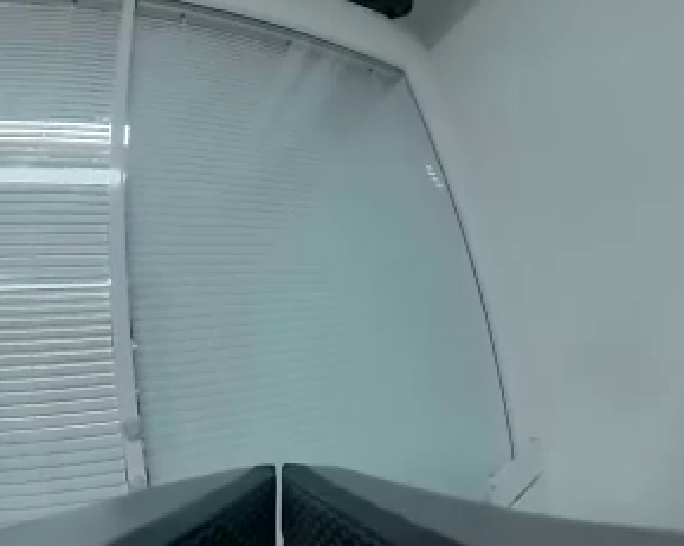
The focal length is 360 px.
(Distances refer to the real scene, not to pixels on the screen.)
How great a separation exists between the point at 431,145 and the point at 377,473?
44.54 inches

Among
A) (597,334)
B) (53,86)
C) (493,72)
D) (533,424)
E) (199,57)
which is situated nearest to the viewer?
(53,86)

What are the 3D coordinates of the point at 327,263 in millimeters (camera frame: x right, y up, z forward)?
(-34, 23, 865)

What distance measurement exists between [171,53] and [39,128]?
1.371 feet

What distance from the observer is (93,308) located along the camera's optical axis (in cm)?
53.8

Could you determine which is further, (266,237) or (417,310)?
(417,310)

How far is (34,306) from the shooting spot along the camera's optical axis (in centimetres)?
47.7

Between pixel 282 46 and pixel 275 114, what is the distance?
0.331 m

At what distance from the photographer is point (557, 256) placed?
1.151 meters

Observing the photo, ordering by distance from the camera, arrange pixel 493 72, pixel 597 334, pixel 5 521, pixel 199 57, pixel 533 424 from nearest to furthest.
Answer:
pixel 5 521 → pixel 199 57 → pixel 597 334 → pixel 533 424 → pixel 493 72

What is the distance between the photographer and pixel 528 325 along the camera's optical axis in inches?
47.16

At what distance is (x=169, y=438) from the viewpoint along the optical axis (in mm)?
546

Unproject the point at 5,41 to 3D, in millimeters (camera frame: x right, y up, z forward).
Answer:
(-766, 579, 547)

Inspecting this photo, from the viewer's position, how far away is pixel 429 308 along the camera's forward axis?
1.022 meters

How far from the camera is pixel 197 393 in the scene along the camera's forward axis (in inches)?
23.70

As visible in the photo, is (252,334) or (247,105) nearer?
(252,334)

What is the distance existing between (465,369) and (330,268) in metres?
0.527

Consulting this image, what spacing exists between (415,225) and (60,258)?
0.938 meters

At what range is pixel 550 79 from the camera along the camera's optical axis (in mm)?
1186

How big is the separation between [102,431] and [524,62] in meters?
1.760

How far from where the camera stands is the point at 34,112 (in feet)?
1.834

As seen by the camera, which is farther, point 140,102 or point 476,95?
point 476,95

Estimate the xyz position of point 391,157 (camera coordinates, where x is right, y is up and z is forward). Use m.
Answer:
(0.166, 0.379, 1.154)
